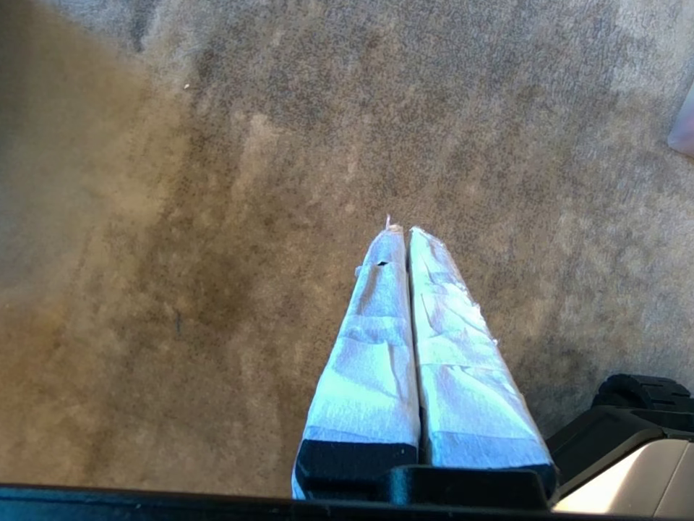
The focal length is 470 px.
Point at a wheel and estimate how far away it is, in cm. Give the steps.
Position in the image: (635, 391)
Edges: (599, 389), (690, 396)
Apparent size = sqrt((690 - 599)^2 + (396 - 389)^2) = 91 px
Actual size ≈ 9.7 cm
Distance from the camera = focal length * actual size / apparent size = 470 * 9.7 / 91 = 50.1 cm
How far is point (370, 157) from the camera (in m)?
0.570
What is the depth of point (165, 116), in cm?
56.6
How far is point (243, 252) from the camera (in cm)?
57.2
